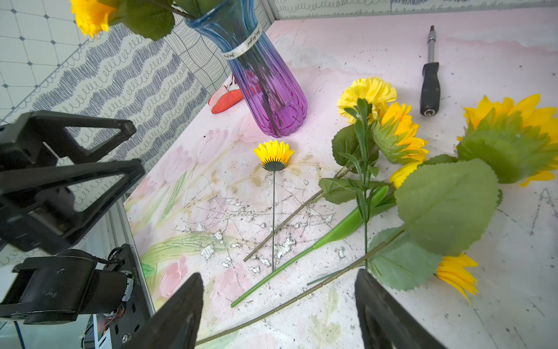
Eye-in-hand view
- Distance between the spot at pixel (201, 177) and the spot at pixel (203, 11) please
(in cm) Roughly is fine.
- Approx. 30 cm.
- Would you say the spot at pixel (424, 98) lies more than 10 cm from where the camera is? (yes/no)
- Yes.
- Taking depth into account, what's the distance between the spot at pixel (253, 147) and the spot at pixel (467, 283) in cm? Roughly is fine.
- Approx. 35 cm.
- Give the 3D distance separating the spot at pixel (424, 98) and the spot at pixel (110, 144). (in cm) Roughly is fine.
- Approx. 42 cm.
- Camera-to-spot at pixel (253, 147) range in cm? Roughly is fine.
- Approx. 41 cm.
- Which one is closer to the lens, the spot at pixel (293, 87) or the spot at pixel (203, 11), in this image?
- The spot at pixel (203, 11).
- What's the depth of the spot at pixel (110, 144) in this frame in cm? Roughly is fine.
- Approx. 24 cm.
